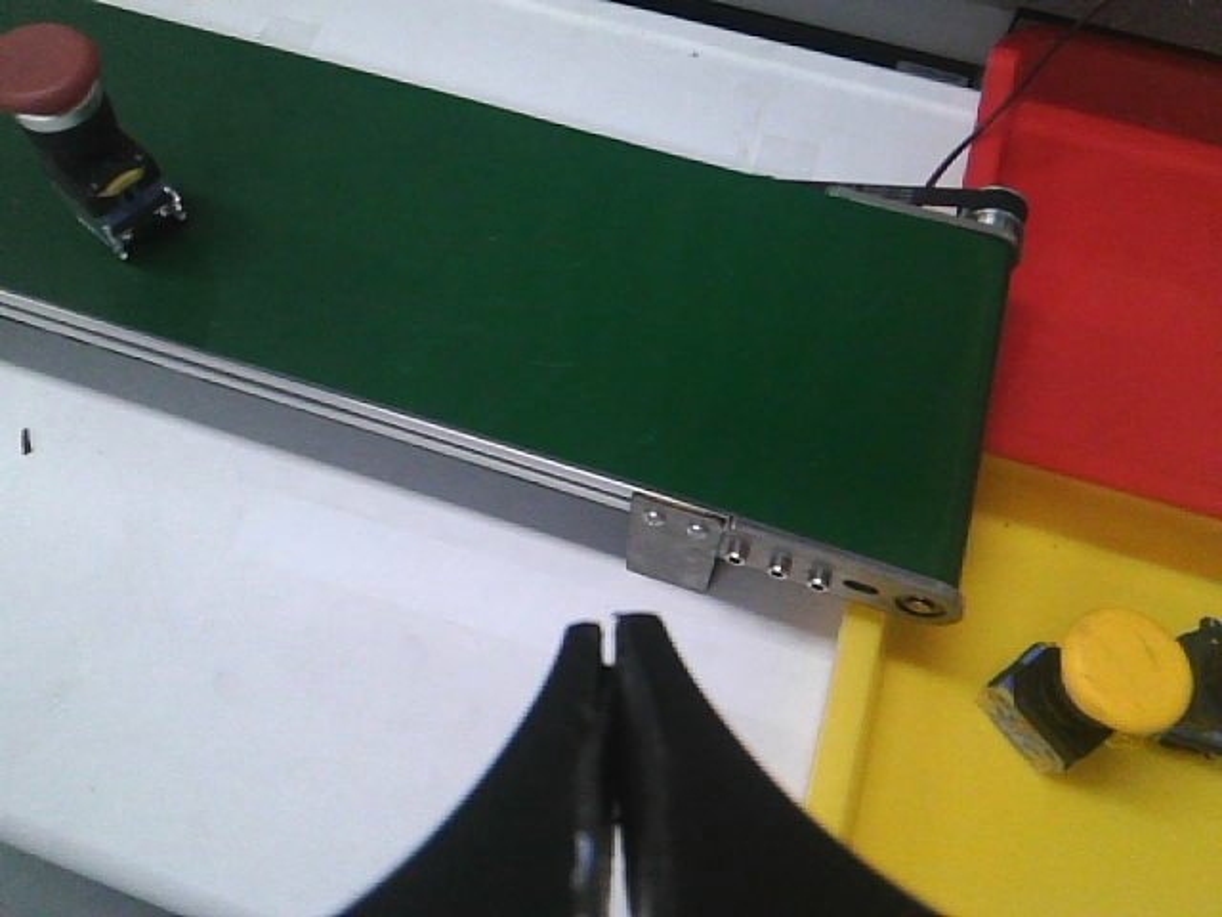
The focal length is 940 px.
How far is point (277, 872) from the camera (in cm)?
32.8
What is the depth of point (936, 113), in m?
0.50
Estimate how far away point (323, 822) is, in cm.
33.6
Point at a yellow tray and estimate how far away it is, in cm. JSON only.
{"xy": [919, 784], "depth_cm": 34.2}
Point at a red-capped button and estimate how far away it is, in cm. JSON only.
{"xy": [48, 58], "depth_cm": 30.3}
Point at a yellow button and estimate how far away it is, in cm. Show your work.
Location: (1127, 673)
Opposite edges: (1062, 672), (1190, 672)
Size in the image = 1190 - 1062 = 128 px
Real size ≈ 3.8 cm
Depth = focal length * real size / size in the image = 940 * 3.8 / 128 = 27.9 cm
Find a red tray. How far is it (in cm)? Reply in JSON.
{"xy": [1110, 371], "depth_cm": 42.6}
